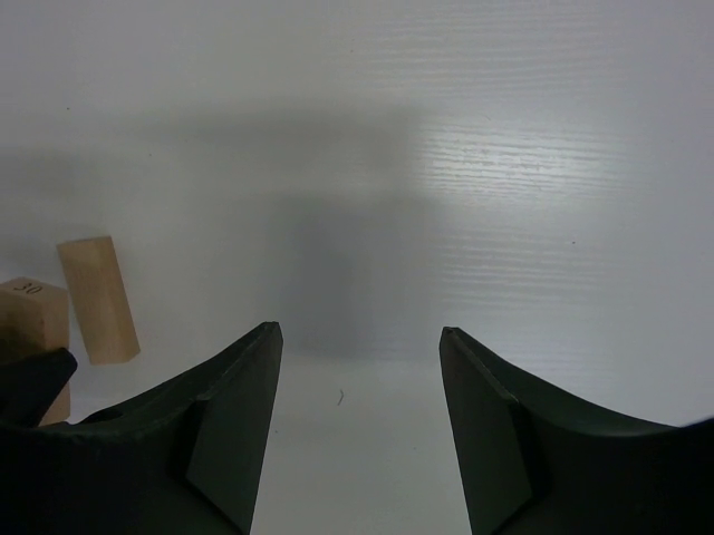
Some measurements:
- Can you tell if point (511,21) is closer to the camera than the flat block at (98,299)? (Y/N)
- Y
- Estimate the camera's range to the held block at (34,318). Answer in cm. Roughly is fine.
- 19 cm
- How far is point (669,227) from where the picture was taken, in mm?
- 233 mm
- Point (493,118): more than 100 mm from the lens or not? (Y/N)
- Y
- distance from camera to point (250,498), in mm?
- 111 mm
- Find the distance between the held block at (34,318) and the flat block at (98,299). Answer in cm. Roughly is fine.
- 6 cm
